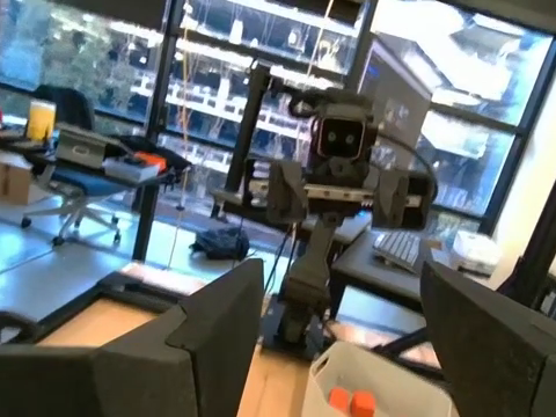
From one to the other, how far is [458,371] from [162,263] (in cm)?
282.4

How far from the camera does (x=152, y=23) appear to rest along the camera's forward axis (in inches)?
129.73

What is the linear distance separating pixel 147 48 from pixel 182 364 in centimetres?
381.2

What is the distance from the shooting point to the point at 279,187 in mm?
361

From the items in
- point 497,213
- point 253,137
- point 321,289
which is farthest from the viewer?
point 497,213

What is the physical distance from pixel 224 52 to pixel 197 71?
29.1cm

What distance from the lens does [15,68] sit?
3.589m

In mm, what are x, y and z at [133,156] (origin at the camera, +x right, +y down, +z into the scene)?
(-748, -268, 2020)

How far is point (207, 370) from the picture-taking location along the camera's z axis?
0.066 m

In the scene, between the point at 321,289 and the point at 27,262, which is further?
the point at 27,262

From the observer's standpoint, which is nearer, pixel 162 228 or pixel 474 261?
pixel 474 261

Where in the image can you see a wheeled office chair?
(94, 182)

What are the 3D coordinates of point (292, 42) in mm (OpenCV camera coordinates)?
(128, -1426, 3219)

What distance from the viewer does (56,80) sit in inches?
140.24

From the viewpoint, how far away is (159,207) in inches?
136.09

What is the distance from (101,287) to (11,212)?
113.09 inches

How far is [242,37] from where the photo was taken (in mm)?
3277

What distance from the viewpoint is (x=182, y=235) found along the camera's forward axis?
328.9 centimetres
